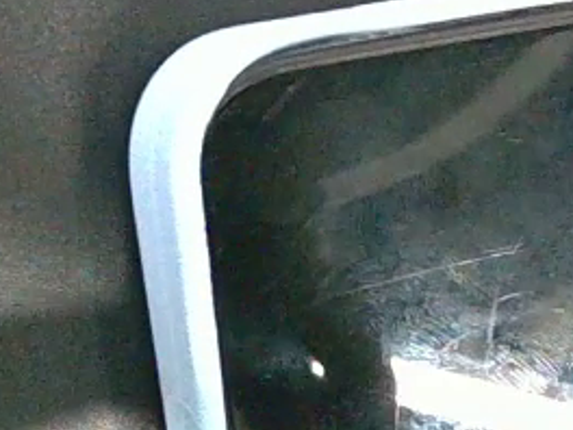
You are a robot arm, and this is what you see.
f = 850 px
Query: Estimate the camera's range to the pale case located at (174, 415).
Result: 10.0 cm
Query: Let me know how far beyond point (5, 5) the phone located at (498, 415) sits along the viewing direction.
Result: 2.5 cm
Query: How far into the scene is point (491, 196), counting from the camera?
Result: 10.0 cm
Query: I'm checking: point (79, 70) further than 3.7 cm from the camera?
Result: yes
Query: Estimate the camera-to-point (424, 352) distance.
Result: 10.2 cm
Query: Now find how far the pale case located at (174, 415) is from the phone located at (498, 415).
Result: 4.1 cm
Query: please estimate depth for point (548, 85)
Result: 10.0 cm
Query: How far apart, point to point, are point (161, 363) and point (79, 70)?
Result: 3.5 cm
